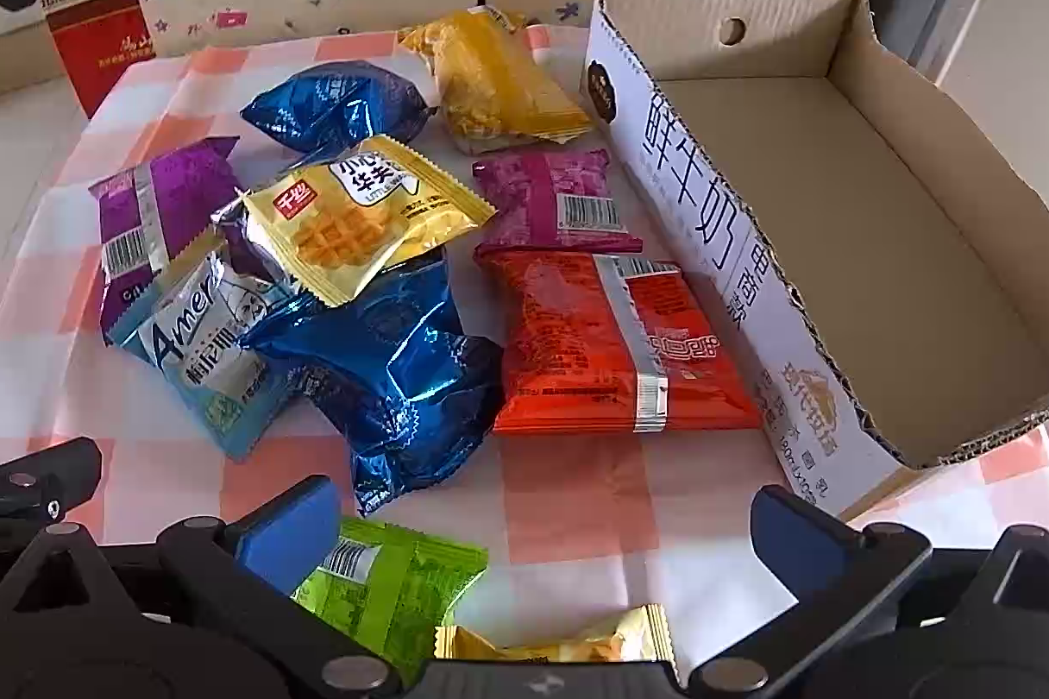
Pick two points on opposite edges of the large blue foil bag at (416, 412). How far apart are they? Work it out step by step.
True span ≈ 7.0 cm
Opposite edges: (347, 303), (455, 472)
Apparent span = √((455 − 347)² + (472 − 303)²) = 201 px
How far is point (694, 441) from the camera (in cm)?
24.8
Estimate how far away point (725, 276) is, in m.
0.250
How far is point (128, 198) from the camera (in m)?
0.260
